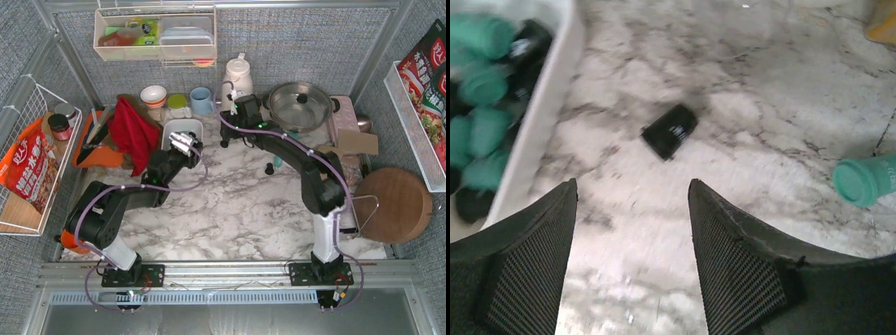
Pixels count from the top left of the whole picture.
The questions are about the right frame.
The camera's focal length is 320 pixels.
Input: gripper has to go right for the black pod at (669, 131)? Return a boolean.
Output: true
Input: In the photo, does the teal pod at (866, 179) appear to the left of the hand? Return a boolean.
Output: false
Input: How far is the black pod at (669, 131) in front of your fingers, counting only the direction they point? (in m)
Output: 0.090 m
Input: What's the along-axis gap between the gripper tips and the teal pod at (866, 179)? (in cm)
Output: 4.3 cm
